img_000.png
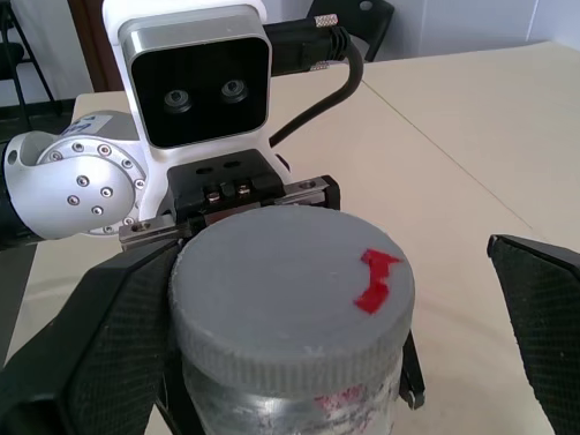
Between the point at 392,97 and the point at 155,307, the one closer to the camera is the point at 155,307.
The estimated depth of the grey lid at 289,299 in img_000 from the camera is 8.1 cm.
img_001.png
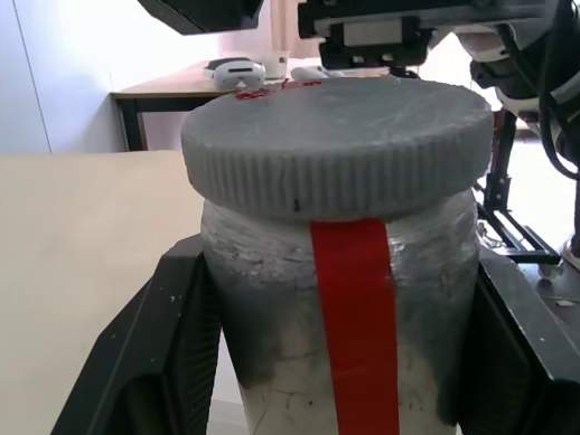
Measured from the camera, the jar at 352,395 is 6.8 cm away.
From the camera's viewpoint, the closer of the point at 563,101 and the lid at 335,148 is the lid at 335,148.
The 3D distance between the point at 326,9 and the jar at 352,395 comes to 11.8 cm.
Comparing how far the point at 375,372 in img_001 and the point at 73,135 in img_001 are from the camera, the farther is the point at 73,135 in img_001.
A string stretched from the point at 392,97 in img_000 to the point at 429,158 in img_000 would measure 16.1 cm.
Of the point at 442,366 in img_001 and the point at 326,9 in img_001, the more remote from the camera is the point at 326,9 in img_001.
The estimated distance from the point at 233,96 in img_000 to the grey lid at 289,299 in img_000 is 8.3 cm.
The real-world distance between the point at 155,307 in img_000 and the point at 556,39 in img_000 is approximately 93.5 cm.
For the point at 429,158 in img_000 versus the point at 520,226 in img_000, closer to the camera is the point at 520,226 in img_000.
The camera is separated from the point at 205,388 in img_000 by 8.2 cm.
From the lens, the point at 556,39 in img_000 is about 79.5 cm away.
